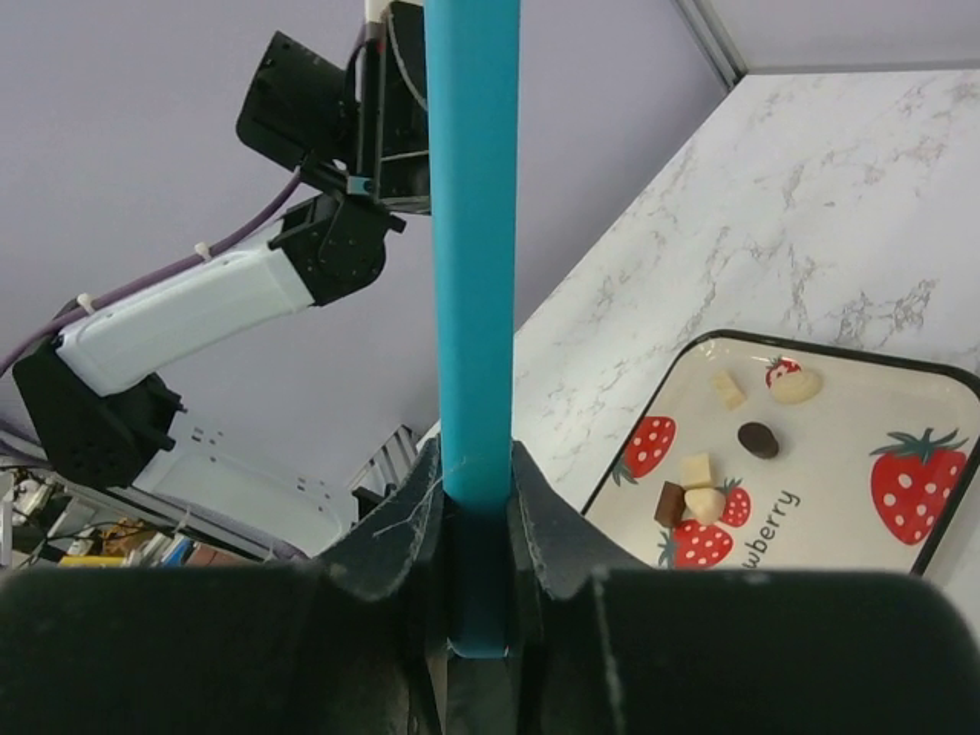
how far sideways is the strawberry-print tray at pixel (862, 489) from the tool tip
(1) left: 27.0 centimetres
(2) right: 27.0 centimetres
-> 2
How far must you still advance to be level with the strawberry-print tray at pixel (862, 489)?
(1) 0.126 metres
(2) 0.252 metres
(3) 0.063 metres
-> 1
